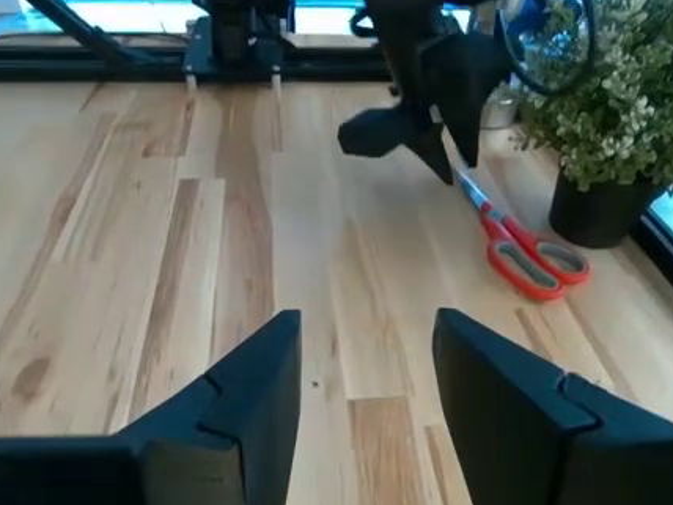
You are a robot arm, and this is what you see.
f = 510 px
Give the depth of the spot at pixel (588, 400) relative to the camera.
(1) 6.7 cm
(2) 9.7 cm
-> 1
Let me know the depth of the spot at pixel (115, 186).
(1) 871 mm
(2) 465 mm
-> 2
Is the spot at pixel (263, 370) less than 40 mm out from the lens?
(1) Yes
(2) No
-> 2
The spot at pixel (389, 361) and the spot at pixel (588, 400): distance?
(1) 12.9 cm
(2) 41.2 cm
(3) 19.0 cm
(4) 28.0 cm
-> 4
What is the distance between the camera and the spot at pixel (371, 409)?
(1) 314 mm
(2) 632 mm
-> 1
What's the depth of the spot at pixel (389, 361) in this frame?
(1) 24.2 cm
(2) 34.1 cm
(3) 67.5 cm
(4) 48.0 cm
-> 2
